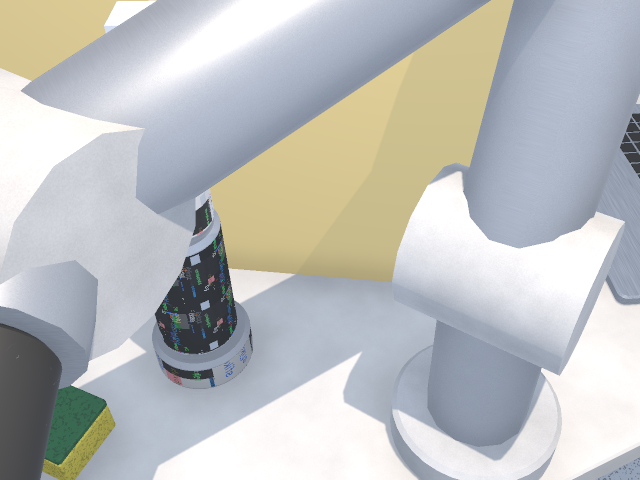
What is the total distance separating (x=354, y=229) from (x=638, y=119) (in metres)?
0.43

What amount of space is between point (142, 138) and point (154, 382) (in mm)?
389

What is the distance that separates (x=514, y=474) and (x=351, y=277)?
0.25 meters

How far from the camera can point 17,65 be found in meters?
0.57

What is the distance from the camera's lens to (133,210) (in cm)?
27.6

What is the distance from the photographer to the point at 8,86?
277mm

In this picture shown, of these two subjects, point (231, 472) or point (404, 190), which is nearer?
point (231, 472)

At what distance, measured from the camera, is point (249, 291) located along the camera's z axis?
683 mm

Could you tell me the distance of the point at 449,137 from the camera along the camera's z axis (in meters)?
0.56

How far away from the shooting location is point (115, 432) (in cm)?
57.6

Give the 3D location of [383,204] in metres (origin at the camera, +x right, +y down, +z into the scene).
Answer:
(0.056, -0.031, 0.618)

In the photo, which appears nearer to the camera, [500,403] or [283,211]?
[500,403]

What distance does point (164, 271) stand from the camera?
308 mm

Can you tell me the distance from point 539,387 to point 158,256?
1.202 feet

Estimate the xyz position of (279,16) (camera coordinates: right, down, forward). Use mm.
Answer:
(-15, -85, 267)

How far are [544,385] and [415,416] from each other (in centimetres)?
10.7

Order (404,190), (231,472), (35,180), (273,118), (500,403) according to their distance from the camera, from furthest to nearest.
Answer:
(404,190)
(231,472)
(500,403)
(273,118)
(35,180)

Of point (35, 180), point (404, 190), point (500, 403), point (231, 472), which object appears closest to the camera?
point (35, 180)

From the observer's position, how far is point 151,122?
26.4 centimetres

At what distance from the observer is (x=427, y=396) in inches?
21.62

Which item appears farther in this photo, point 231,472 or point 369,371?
point 369,371

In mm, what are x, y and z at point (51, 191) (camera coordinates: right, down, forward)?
(-91, -16, 237)

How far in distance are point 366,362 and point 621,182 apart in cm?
36.5
